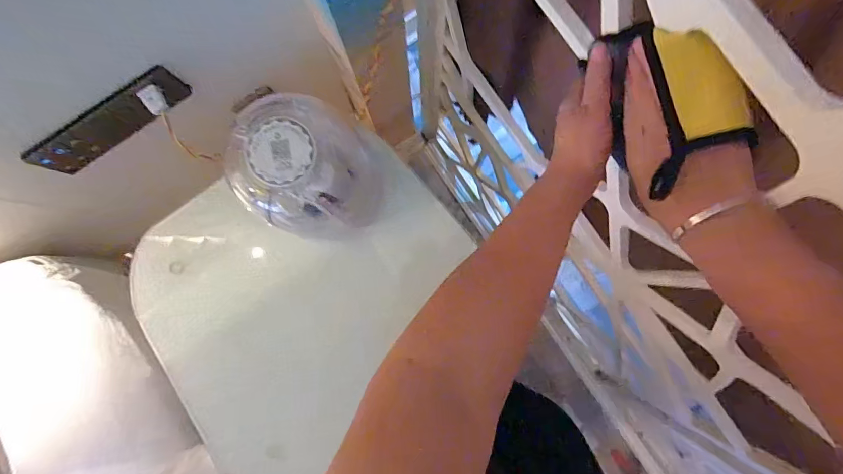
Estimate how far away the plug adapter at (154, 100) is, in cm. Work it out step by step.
Edge pixels: (142, 88), (162, 115)
Actual size: about 5.5 cm
Size in the image = sqrt((162 - 142)^2 + (115 - 88)^2) = 34 px
Focal length: about 400 px
Distance = focal length * actual size / size in the image = 400 * 5.5 / 34 = 64.7 cm
